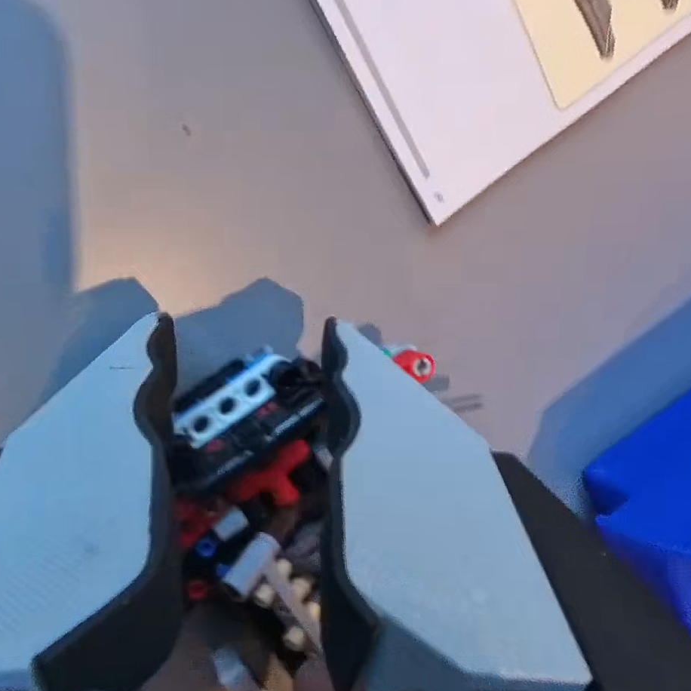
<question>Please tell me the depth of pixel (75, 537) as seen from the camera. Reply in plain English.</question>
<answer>Its depth is about 7.2 cm.</answer>
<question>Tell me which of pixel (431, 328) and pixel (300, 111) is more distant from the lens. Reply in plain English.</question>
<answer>Pixel (431, 328) is farther.</answer>
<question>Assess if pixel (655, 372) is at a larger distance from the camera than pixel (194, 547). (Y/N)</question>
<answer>Y.</answer>
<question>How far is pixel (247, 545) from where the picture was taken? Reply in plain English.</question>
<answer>Approximately 14.4 cm.</answer>
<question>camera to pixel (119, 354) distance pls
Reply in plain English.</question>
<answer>It's roughly 11.2 cm from the lens.</answer>
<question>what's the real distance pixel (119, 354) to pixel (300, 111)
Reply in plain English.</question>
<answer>I'd say 8.9 cm.</answer>
